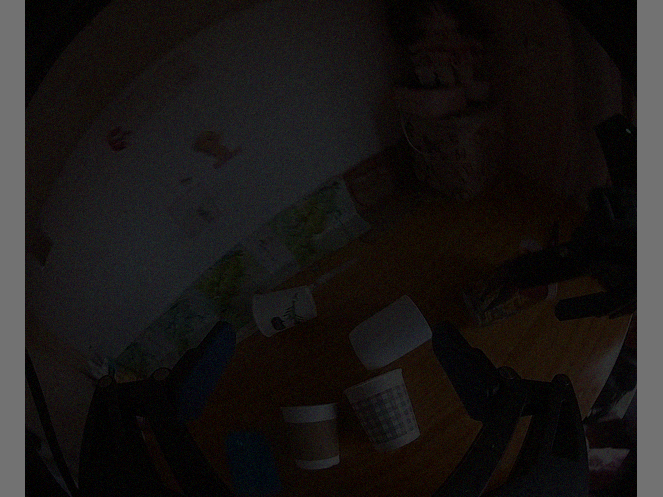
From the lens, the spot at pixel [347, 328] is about 333 mm away.
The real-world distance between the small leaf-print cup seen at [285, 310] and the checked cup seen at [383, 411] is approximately 196 mm.
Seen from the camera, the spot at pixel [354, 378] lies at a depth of 283 mm.
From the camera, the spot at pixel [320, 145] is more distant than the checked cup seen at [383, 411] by 162 mm.
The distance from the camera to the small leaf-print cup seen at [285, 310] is 329 mm.
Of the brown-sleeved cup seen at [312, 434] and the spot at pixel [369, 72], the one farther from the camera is the spot at pixel [369, 72].
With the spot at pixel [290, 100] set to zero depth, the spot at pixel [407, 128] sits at 77 mm.
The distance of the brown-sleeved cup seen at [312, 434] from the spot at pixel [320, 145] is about 406 mm.
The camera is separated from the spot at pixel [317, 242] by 463 mm.
